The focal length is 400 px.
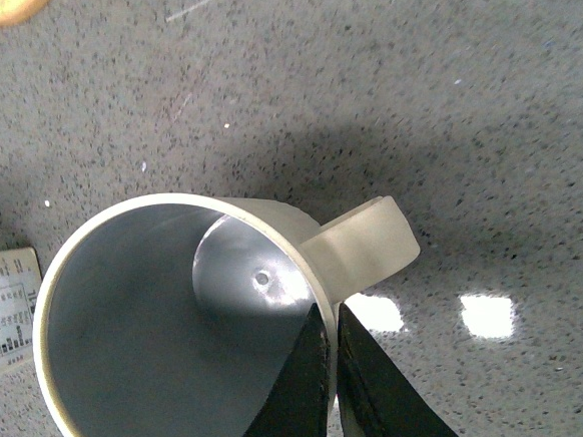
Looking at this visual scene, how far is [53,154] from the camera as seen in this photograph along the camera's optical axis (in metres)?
0.25

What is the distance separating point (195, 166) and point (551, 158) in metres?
0.18

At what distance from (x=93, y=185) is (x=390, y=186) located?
0.18 m

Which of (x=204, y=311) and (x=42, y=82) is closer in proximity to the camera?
(x=204, y=311)

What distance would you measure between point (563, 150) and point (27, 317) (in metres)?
0.31

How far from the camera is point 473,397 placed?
191 mm

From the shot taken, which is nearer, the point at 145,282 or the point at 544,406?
the point at 145,282

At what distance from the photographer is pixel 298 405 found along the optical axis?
0.214ft

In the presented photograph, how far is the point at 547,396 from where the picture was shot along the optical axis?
7.20 inches

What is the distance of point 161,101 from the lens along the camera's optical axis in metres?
0.23

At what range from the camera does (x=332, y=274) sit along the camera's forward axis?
0.10 m

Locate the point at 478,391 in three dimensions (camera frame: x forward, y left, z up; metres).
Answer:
(0.191, -0.090, -0.083)

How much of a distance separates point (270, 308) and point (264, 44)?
0.14 meters

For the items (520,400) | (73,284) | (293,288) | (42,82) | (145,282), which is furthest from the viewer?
(42,82)

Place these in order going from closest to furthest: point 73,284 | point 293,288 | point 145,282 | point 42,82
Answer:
1. point 73,284
2. point 145,282
3. point 293,288
4. point 42,82

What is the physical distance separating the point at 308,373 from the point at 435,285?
0.14m

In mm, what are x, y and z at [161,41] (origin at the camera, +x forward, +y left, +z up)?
(230, 75, 103)

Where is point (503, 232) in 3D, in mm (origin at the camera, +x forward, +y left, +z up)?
(185, -98, -6)

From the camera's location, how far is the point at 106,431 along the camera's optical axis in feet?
0.35

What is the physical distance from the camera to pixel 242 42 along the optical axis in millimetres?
217

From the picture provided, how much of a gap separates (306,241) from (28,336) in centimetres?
22.6

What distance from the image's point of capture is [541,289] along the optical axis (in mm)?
182

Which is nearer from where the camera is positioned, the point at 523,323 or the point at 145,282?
the point at 145,282
